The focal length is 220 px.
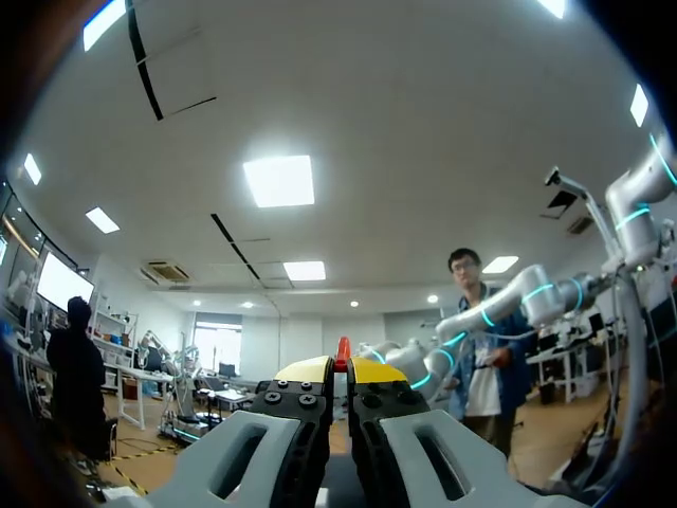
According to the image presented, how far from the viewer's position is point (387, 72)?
103.8 cm

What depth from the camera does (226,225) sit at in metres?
2.366

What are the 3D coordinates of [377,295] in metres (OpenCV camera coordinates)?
(0.667, 0.678, 4.390)

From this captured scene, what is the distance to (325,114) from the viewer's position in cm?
134.9

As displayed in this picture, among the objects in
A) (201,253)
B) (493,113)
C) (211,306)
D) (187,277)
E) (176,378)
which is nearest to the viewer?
(493,113)

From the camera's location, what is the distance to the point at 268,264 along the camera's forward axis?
324.0 centimetres

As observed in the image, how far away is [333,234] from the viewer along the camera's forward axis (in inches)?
106.25

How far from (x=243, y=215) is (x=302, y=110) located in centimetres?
134.9

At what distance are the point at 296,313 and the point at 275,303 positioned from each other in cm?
91.3

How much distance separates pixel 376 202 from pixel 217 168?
5.212ft

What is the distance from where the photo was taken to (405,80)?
3.564 feet

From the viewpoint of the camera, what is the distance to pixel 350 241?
286.8 cm

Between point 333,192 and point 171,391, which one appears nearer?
point 333,192

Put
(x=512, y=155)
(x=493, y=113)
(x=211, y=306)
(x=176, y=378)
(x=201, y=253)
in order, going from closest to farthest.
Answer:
(x=493, y=113), (x=512, y=155), (x=176, y=378), (x=201, y=253), (x=211, y=306)

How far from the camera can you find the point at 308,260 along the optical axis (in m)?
3.241

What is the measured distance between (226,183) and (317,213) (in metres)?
1.000

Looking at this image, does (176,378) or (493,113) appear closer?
(493,113)

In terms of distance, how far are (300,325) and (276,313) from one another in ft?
2.193

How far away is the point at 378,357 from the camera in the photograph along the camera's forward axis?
0.583 meters

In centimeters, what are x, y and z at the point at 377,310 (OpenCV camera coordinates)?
(79.2, 115.4, 516.7)

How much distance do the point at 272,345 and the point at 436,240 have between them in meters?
4.377

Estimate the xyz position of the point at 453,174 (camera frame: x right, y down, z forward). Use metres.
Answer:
(1.061, -0.848, 1.864)
